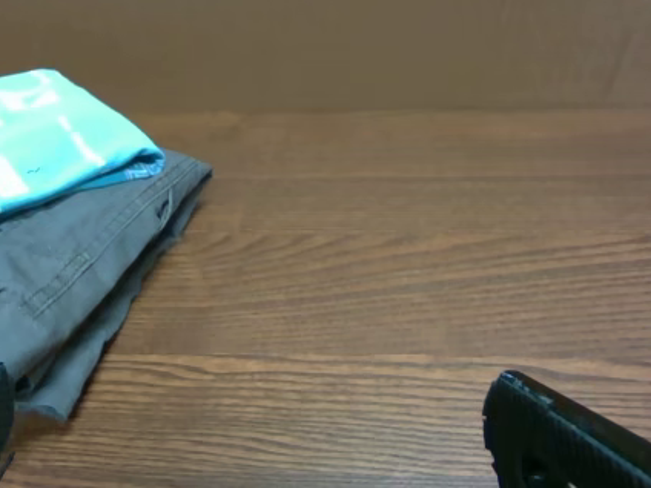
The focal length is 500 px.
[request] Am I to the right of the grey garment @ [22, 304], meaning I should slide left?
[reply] Yes
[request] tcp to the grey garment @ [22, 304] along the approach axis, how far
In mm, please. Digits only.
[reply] 127
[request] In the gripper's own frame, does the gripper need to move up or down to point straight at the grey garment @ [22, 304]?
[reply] down
